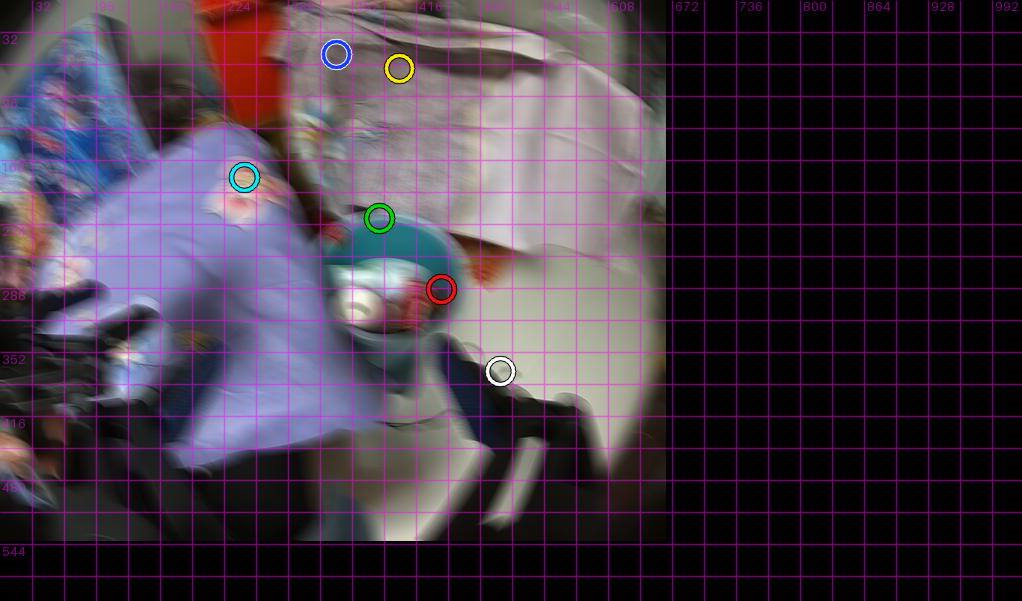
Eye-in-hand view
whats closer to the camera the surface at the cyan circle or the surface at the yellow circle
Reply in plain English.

The surface at the cyan circle is closer to the camera.

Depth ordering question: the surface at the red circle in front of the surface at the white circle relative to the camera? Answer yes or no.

yes

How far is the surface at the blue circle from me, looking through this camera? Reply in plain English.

It's roughly 427mm from the lens.

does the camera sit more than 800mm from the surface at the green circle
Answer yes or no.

no

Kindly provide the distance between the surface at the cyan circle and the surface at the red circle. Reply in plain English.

It comes to 388mm.

